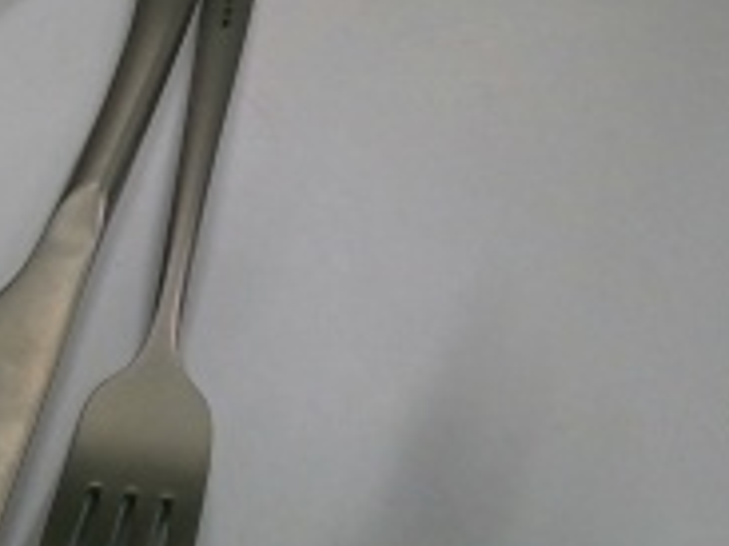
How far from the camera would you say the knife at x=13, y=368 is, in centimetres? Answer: 14.8 cm
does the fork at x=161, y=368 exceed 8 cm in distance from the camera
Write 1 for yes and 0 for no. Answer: 1
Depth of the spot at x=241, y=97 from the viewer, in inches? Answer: 8.0 in
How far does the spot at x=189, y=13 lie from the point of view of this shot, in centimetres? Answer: 21.4 cm
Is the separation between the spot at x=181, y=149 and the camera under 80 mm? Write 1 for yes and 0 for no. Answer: 0
